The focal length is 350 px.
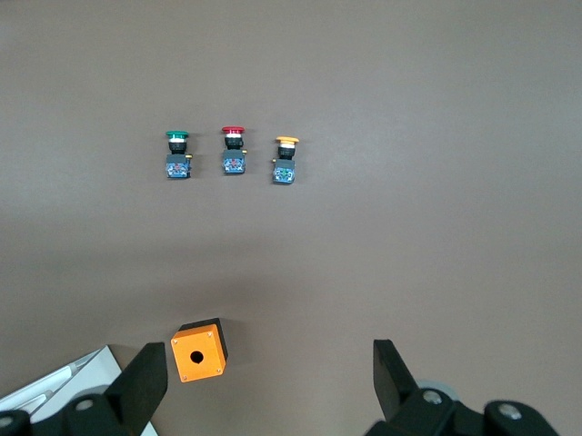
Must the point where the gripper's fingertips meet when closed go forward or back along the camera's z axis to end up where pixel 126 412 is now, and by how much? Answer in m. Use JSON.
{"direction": "back", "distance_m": 0.048}

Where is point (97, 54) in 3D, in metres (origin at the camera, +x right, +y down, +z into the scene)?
(-0.333, -0.281, 0.594)

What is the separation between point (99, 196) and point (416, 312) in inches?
24.17

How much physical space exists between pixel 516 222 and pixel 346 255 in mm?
321

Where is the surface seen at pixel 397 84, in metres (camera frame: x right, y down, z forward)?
(0.183, -0.237, 0.612)

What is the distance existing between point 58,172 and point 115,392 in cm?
62.7

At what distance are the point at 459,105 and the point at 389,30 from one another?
0.591ft

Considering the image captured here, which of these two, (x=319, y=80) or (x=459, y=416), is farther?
(x=319, y=80)

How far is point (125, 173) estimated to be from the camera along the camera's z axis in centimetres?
61.6

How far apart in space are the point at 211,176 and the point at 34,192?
0.314 metres

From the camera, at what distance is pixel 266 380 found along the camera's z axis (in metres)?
0.665

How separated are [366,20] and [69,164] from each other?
573mm

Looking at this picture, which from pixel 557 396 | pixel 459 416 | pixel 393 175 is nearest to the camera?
pixel 459 416

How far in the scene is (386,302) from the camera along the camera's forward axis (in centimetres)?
65.4

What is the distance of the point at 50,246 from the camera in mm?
626

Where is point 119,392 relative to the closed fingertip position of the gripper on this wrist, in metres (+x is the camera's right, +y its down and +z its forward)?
(-0.046, -0.003, -0.050)

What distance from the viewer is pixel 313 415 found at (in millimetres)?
675

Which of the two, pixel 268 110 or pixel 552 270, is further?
pixel 552 270

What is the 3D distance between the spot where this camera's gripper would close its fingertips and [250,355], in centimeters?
53.6

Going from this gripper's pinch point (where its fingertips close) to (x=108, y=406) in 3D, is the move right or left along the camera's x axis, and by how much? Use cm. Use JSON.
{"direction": "left", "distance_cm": 4.4}

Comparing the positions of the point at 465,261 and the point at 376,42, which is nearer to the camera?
the point at 376,42

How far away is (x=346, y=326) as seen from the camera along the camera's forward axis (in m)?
0.657

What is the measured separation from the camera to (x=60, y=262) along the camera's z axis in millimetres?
630

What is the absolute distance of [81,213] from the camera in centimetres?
62.2

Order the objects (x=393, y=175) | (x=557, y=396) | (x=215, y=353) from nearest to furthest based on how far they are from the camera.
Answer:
(x=215, y=353) < (x=393, y=175) < (x=557, y=396)

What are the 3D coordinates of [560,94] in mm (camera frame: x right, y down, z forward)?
(477, -224, 621)

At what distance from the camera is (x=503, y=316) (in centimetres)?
66.3
